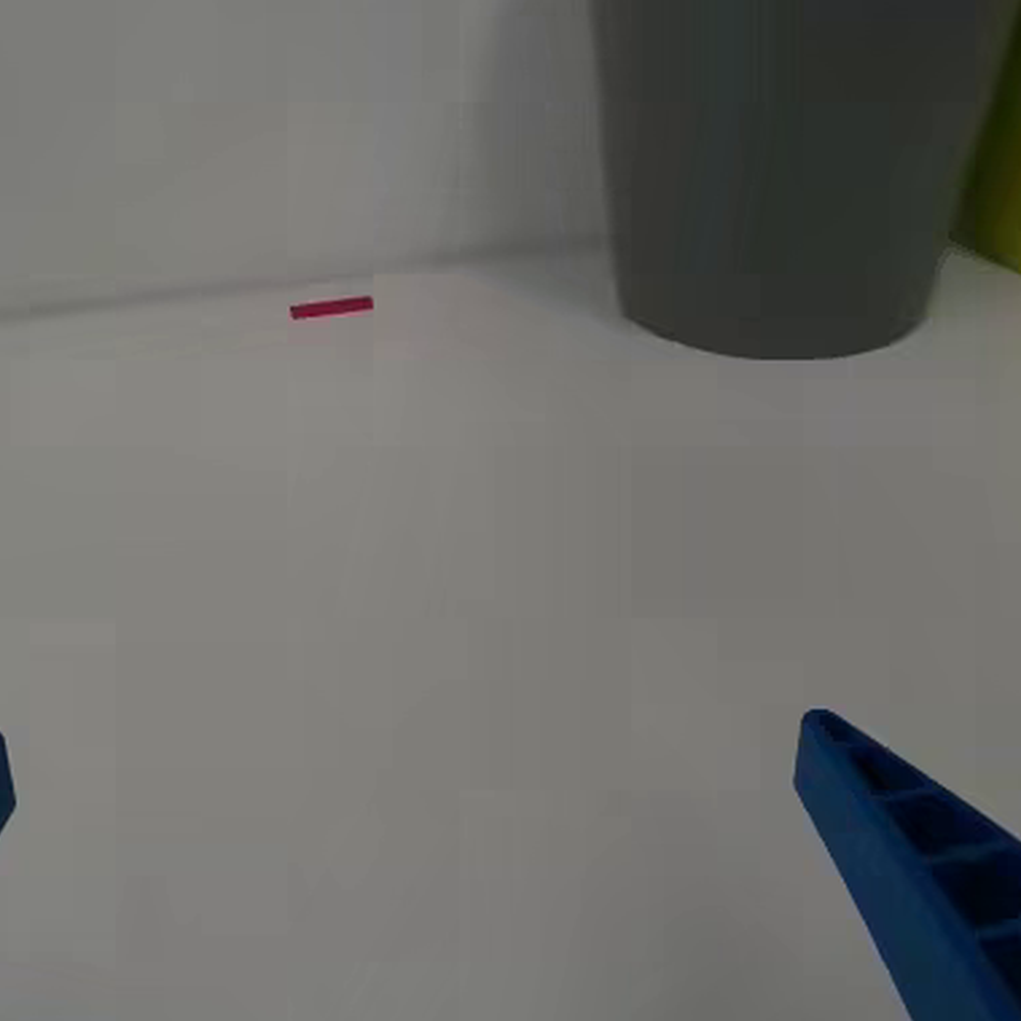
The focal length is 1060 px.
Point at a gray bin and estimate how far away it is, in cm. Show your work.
Position in the image: (804, 73)
Opposite edges: (600, 98), (1000, 67)
Span in the image = √((1000 − 600)² + (98 − 67)²) = 401 px
Real span ≈ 16.8 cm
Distance from the camera = focal length × real span / span in the image = 1060 × 16.8 / 401 = 44.4 cm
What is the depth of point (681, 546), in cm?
38.7
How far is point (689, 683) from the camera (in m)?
0.325
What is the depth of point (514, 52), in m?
0.573
